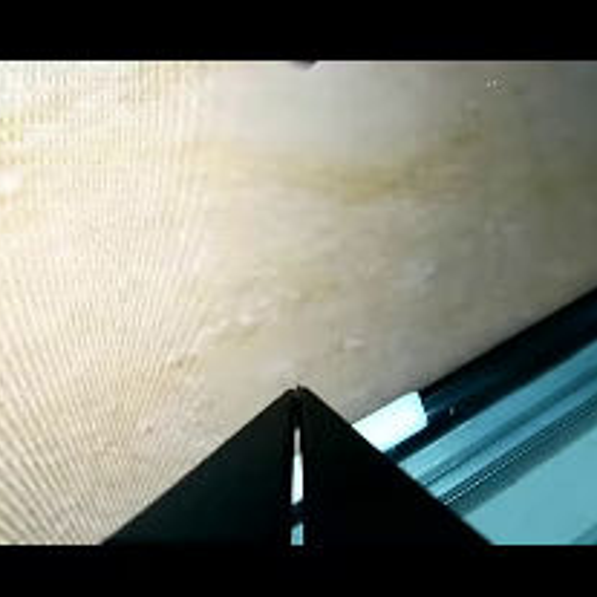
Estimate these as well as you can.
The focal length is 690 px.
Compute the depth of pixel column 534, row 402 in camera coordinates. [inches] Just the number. 15.5
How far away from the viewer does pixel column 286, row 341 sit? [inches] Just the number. 12.4
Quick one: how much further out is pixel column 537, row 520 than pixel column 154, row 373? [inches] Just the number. 4.2
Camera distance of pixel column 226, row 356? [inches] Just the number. 11.9
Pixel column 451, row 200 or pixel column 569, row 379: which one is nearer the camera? pixel column 451, row 200
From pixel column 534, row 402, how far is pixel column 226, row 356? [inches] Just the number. 7.5
